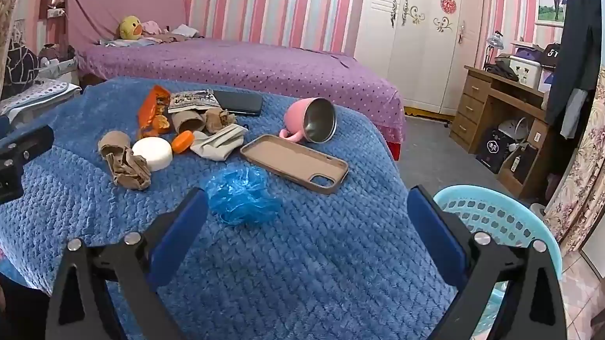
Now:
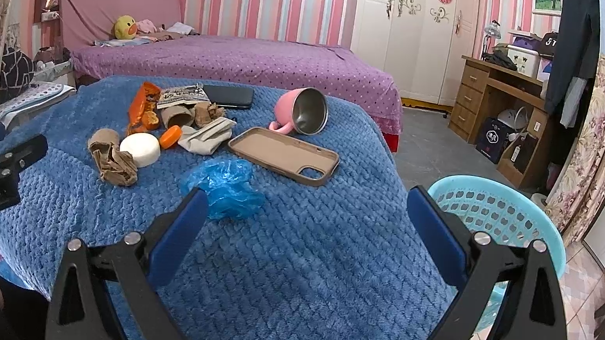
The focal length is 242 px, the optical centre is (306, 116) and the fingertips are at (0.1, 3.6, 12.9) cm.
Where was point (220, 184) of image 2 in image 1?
[240, 190]
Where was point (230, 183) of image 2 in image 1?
[249, 190]
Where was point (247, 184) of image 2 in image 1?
[265, 191]
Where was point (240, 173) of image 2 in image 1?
[258, 180]
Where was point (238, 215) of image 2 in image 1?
[255, 221]
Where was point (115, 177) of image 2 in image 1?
[129, 181]
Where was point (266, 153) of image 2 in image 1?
[278, 160]
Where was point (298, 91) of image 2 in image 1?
[310, 100]
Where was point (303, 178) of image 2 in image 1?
[314, 186]
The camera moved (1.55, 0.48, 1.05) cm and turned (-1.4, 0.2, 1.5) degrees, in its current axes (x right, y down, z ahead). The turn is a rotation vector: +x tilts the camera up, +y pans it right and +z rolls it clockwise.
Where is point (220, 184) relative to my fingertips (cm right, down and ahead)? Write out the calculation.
Match in image 1: (240, 190)
Lens distortion: too large to triangulate
Depth: about 19.5 cm
Right of the camera: about -7.4 cm
Down from the camera: about 5.8 cm
Offset = (right, down, depth) - fingertips = (-7.4, 5.8, 19.5) - (0.1, 3.6, 12.9) = (-7.5, 2.2, 6.6) cm
Between the fingers? no
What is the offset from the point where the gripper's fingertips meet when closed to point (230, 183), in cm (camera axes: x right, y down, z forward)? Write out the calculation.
Match in image 1: (249, 190)
Lens distortion: too large to triangulate
Depth: about 19.5 cm
Right of the camera: about -6.6 cm
Down from the camera: about 5.8 cm
Offset = (right, down, depth) - fingertips = (-6.6, 5.8, 19.5) - (0.1, 3.6, 12.9) = (-6.7, 2.2, 6.6) cm
Between the fingers? no
